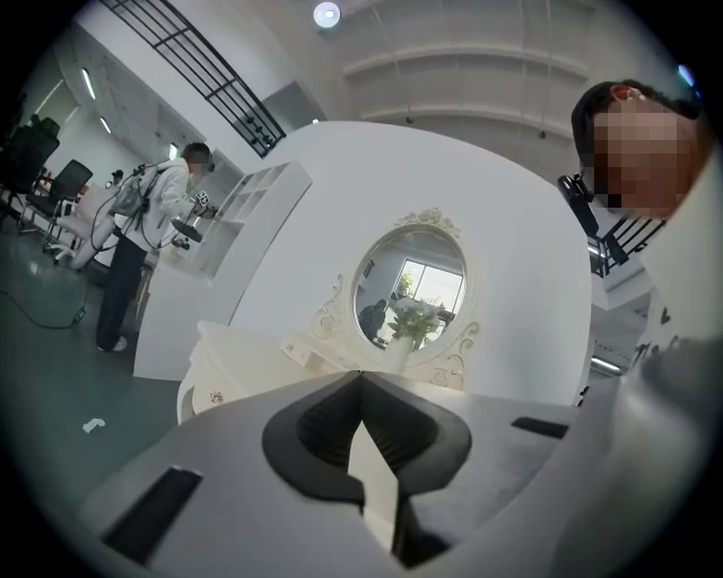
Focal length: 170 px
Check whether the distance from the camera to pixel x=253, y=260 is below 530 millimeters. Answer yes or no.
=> no
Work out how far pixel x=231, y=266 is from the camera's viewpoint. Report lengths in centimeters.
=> 104.4
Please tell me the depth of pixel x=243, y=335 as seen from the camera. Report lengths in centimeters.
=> 61.5
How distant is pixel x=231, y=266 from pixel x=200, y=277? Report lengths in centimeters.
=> 27.5
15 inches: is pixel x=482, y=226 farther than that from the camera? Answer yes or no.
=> yes
